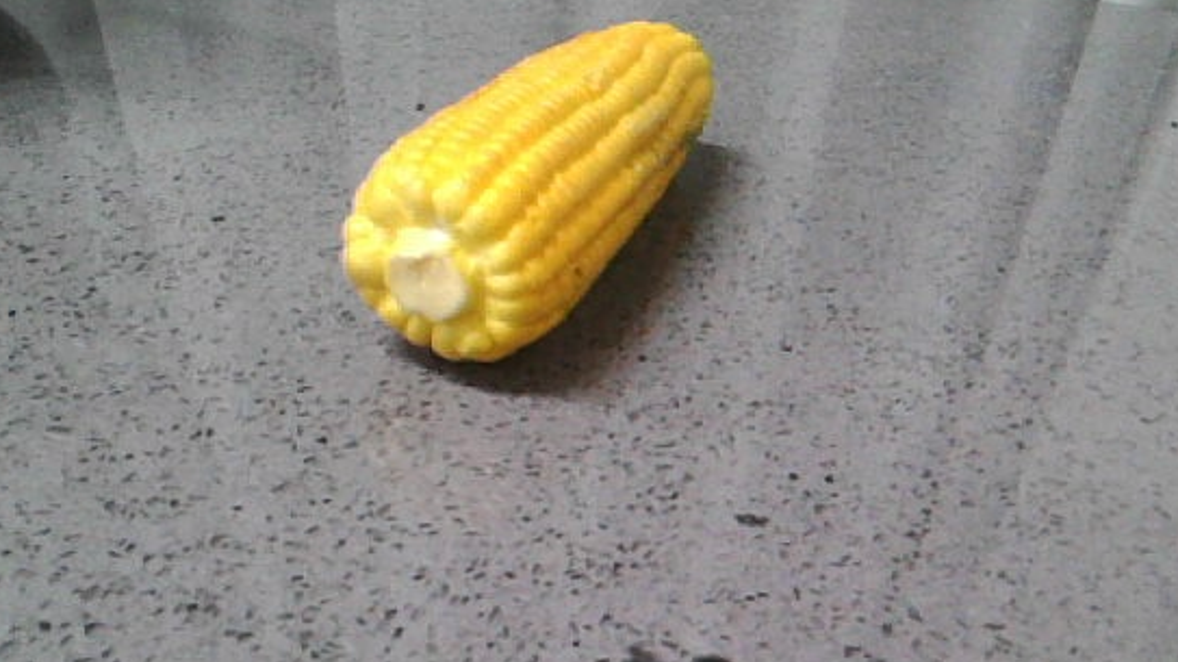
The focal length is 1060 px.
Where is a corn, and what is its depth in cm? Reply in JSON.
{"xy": [491, 215], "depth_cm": 20.5}
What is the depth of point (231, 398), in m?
0.215
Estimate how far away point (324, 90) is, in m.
0.351
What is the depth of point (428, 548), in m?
0.188
